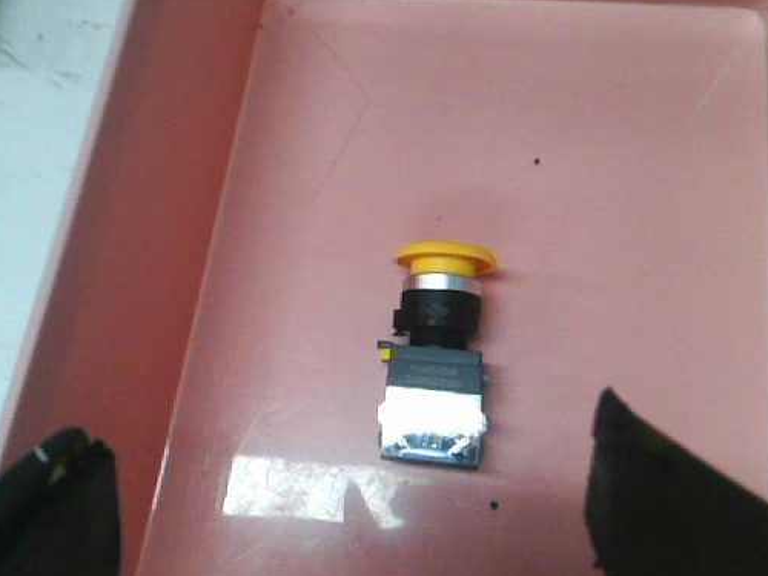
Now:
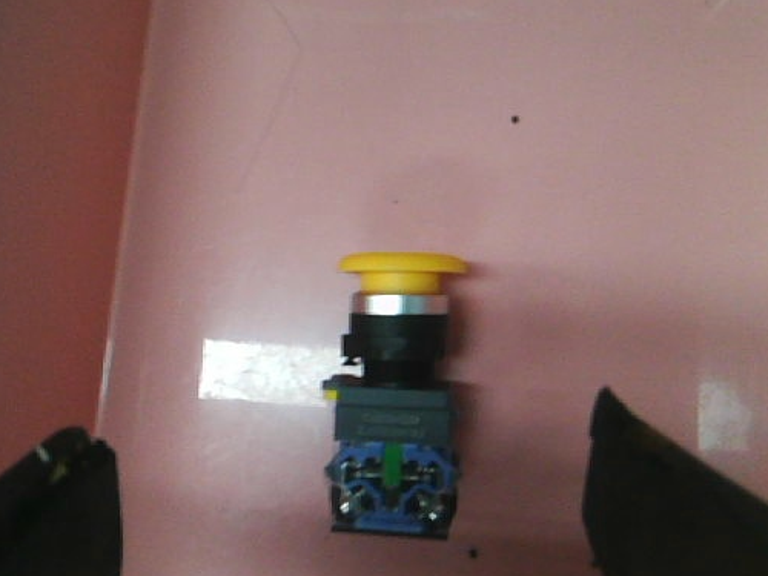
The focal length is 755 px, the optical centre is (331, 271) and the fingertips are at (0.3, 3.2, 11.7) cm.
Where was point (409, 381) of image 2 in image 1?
[449, 344]
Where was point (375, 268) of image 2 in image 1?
[425, 251]
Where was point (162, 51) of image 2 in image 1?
[255, 97]
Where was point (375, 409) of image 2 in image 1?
[421, 363]
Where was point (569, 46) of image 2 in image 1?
[580, 112]
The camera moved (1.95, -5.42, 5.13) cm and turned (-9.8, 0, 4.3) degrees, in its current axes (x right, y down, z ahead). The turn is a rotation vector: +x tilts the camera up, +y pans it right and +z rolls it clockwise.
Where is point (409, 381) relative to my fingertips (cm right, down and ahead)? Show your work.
Same point in image 1: (449, 344)
Lens distortion: small
Corrected for the turn = (449, 344) rotated by (9.8, 0, -4.3) degrees = (449, 206)
Disparity in y = 206 − 381 = -175 px
Pixels from centre = 206 − 271 = -65 px
Depth = (focal length × move down − pixels from centre × move ahead) ÷ disparity = (755 × (-5.42) − (-65) × 5.13) ÷ (-175) = (-4092.1 − (-333.45)) ÷ (-175) = -3758.65 ÷ (-175) = 21.5 cm
Right of the camera = (x − centre x) × depth ÷ focal length = (409 − 331) × 21.5 ÷ 755 = 2.2 cm
Down from the camera = (y − centre y) × depth ÷ focal length = (381 − 271) × 21.5 ÷ 755 = 3.1 cm
Offset = (right, down, depth) − fingertips = (2.2, 3.1, 21.5) − (0.3, 3.2, 11.7) = (1.9, -0.1, 9.8) cm
Between the fingers? no
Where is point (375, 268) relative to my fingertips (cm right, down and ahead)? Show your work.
Same point in image 1: (425, 251)
Lens distortion: small
Corrected for the turn = (425, 251) rotated by (9.8, 0, -4.3) degrees = (420, 113)
Disparity in y = 113 − 268 = -155 px
Pixels from centre = 113 − 271 = -158 px
Depth = (focal length × move down − pixels from centre × move ahead) ÷ disparity = (755 × (-5.42) − (-158) × 5.13) ÷ (-155) = (-4092.1 − (-810.54)) ÷ (-155) = -3281.56 ÷ (-155) = 21.2 cm
Right of the camera = (x − centre x) × depth ÷ focal length = (375 − 331) × 21.2 ÷ 755 = 1.2 cm
Down from the camera = (y − centre y) × depth ÷ focal length = (268 − 271) × 21.2 ÷ 755 = -0.1 cm
Offset = (right, down, depth) − fingertips = (1.2, -0.1, 21.2) − (0.3, 3.2, 11.7) = (0.9, -3.3, 9.5) cm
Between the fingers? no
